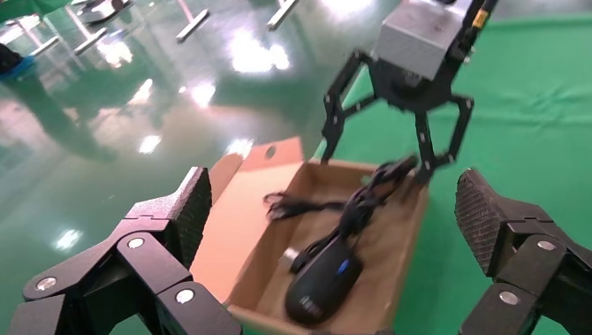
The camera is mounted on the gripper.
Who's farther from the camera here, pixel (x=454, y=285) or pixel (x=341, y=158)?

Pixel (x=341, y=158).

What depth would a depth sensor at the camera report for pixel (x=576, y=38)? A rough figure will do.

63 cm.

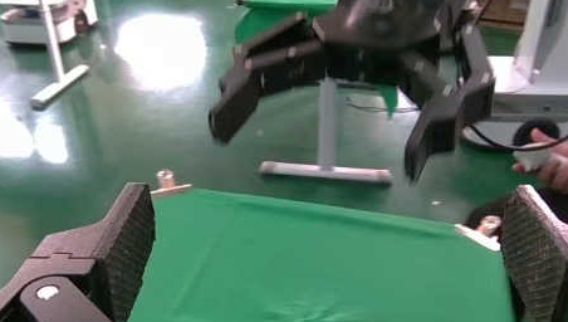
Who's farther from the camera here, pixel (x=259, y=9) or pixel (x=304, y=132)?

Pixel (x=304, y=132).

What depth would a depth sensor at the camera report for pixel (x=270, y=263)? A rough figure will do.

80 cm.

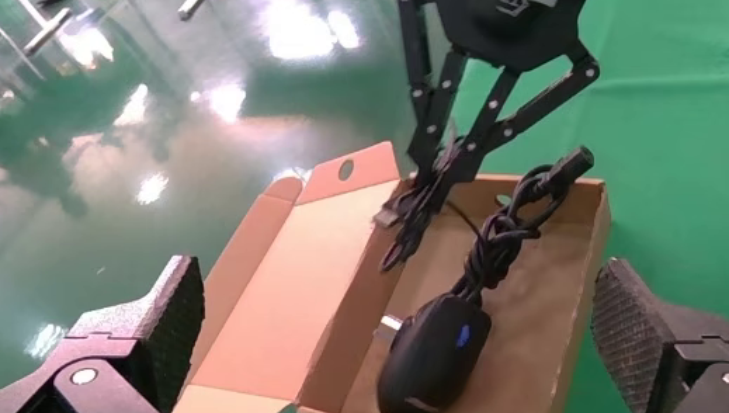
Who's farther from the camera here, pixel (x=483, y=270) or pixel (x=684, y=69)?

Pixel (x=684, y=69).

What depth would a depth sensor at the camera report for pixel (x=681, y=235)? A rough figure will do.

47 cm.

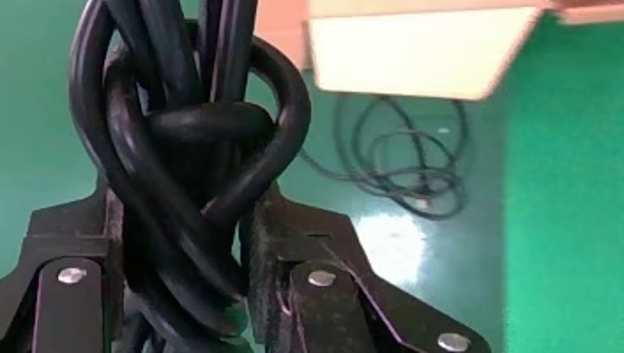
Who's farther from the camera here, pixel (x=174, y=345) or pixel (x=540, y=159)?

Pixel (x=540, y=159).

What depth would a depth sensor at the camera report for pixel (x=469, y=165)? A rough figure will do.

48 cm.

